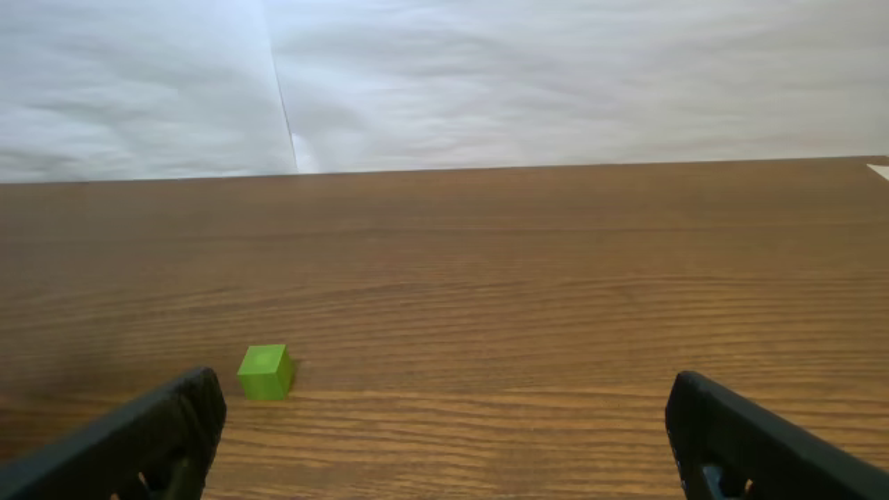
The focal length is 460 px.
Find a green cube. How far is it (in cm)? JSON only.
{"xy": [267, 367], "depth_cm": 30.9}
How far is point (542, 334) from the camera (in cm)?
35.8
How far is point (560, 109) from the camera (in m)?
0.589
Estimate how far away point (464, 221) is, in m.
0.513
